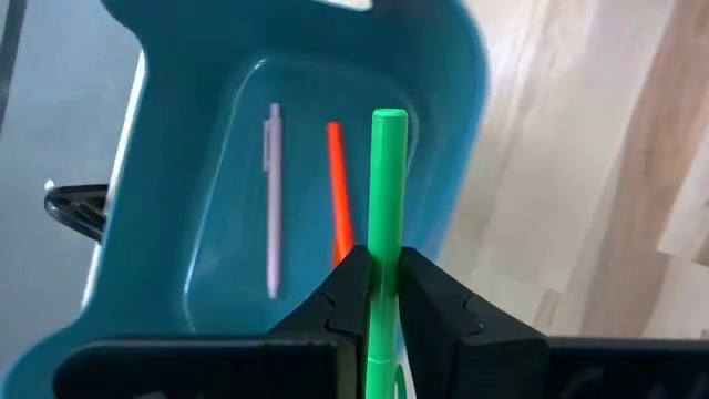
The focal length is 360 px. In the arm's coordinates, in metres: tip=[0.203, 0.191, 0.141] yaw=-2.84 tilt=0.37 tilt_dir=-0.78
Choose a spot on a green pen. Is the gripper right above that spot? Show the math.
Green pen: at (387, 190)
Going straight down, the gripper lands at: (410, 223)
Gap right in the image ≈ 0.001 m
Gap up in the image ≈ 0.022 m
Image right, in the arm's axes = (cos(yaw), sin(yaw)) = (cos(-2.84), sin(-2.84)) = (-0.955, -0.297)
Image up, in the arm's axes = (-sin(yaw), cos(yaw)) = (0.297, -0.955)
Move = gap right · image right + gap up · image up = 0.001 · (-0.955, -0.297) + 0.022 · (0.297, -0.955) = (0.006, -0.021) m
Goal = tip + move = (0.203, 0.191) + (0.006, -0.021) = (0.209, 0.170) m
Length of the move = √(0.006² + (-0.021)²) = 0.022 m
Lined up (within 0.02 m)? 0.022 ≥ 0.02, so no
